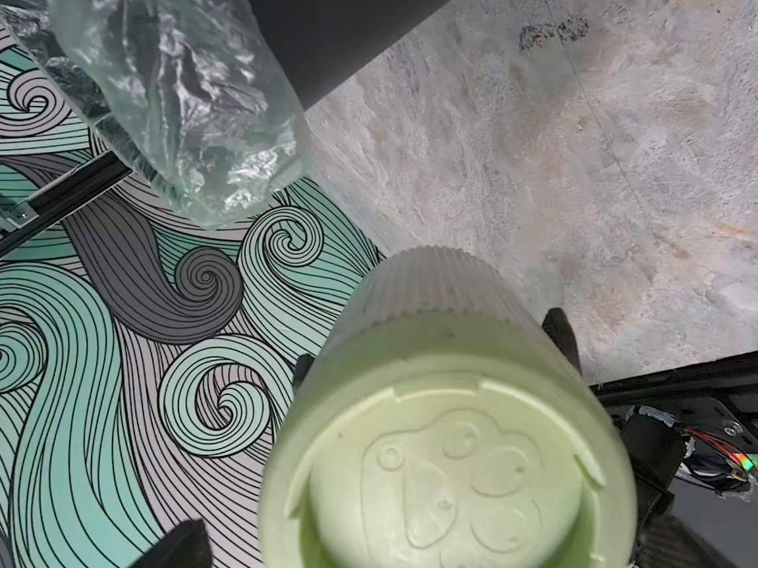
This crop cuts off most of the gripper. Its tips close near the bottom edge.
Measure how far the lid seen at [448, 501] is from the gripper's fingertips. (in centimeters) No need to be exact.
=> The fingertips are 1 centimeter from the lid seen at [448, 501].
